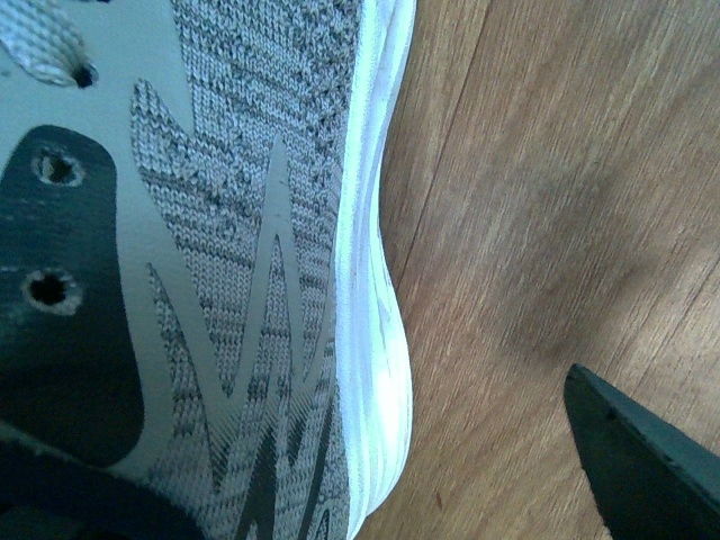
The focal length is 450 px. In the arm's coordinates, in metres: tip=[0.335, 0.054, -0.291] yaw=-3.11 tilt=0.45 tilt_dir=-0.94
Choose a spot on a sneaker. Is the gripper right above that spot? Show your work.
Sneaker: at (225, 225)
Where the gripper would land: (418, 330)
Error right in the image ≈ -0.019 m
Error up in the image ≈ 0.035 m
Image right, in the arm's axes = (cos(yaw), sin(yaw)) = (cos(-3.11), sin(-3.11)) = (-1.000, -0.032)
Image up, in the arm's axes = (-sin(yaw), cos(yaw)) = (0.032, -1.000)
Move = error right × image right + error up × image up = -0.019 × (-1.000, -0.032) + 0.035 × (0.032, -1.000) = (0.020, -0.034) m
Target = tip + move = (0.335, 0.054) + (0.020, -0.034) = (0.355, 0.020) m
Length of the move = √(0.020² + (-0.034)²) = 0.039 m
Lined up (within 0.02 m)? 0.039 ≥ 0.02, so no
